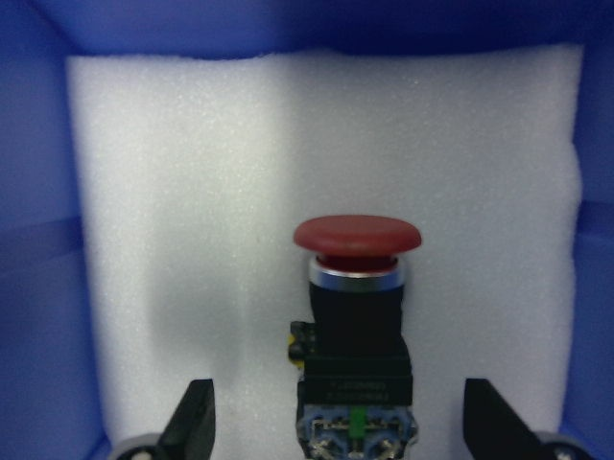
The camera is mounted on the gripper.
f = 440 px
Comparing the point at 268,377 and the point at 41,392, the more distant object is the point at 268,377.
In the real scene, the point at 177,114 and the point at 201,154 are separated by 1.6 centimeters, point to point.
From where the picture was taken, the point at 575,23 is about 13.7 centimeters away.
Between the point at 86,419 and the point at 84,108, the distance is 10.7 centimeters.
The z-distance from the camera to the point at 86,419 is 15.5 centimeters.
